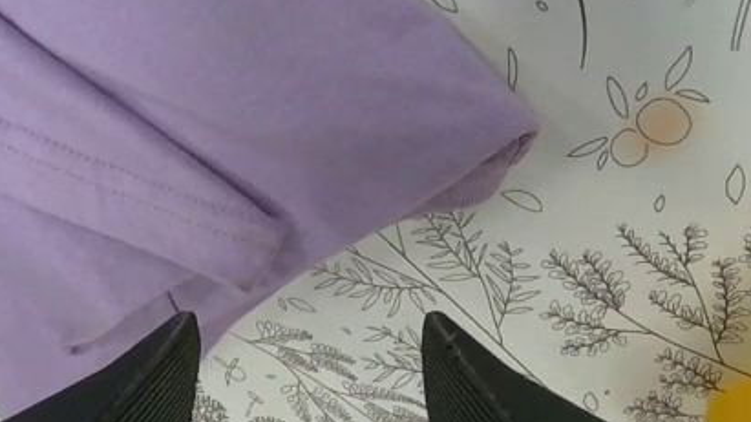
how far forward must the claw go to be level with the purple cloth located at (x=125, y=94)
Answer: 64 millimetres
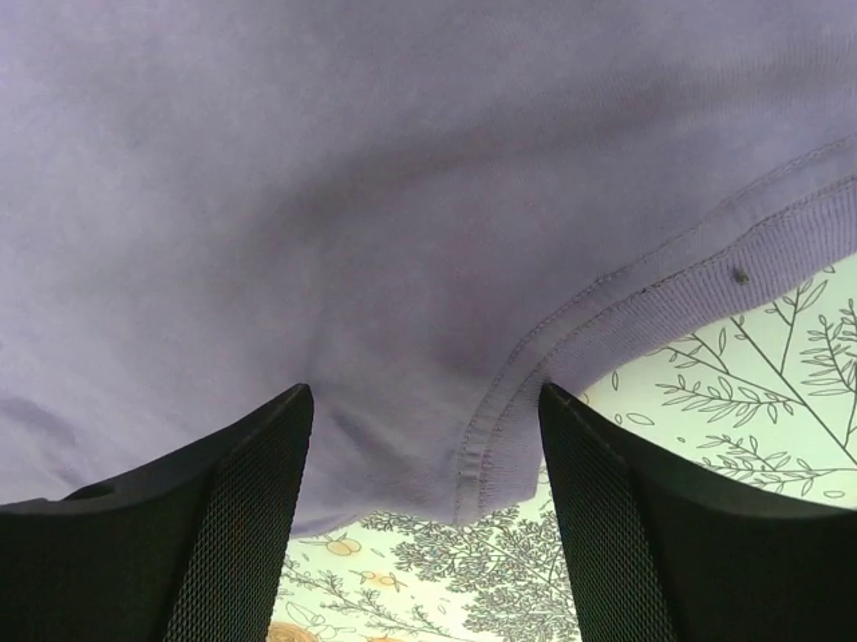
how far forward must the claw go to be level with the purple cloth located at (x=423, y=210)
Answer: 15 millimetres
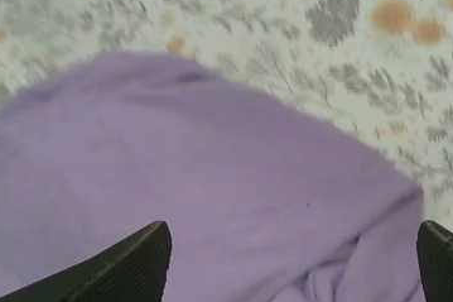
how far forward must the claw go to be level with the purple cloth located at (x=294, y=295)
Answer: 106 millimetres
